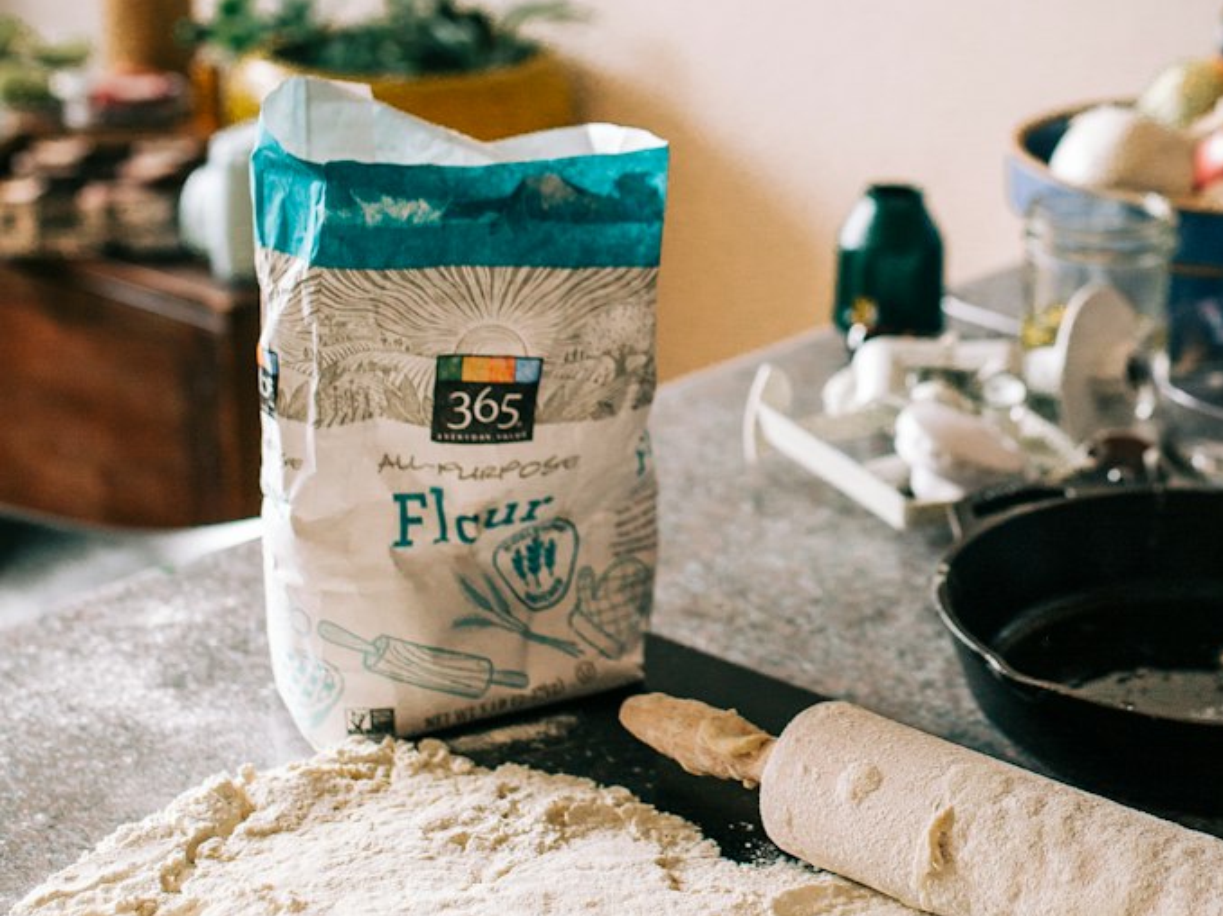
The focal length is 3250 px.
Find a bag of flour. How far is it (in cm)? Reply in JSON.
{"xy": [453, 413], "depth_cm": 127.6}
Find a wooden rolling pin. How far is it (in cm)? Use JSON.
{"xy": [1148, 913], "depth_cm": 111.8}
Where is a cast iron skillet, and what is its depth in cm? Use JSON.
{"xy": [1218, 630], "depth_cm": 140.9}
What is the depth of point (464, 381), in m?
1.276
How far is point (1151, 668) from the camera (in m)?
1.380
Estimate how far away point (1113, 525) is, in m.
1.433
